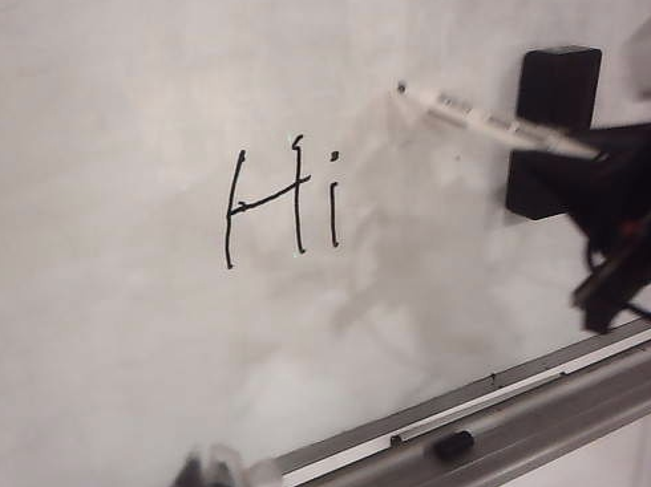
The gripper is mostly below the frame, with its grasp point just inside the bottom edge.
**Question:** Is the whiteboard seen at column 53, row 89 within a radius of 300 millimetres around the gripper fingertips?
**Answer:** Yes

**Question:** Determine the left-right offset of the marker seen at column 522, row 136 from the fingertips. A rough figure will do. Don't use digits.
**Answer:** Right by one hundred forty-eight millimetres

**Question:** Report the distance the marker seen at column 522, row 136 lies ahead of the fingertips along the gripper's heading. A rough figure will do. Don't use digits.
**Answer:** Two hundred fifty millimetres

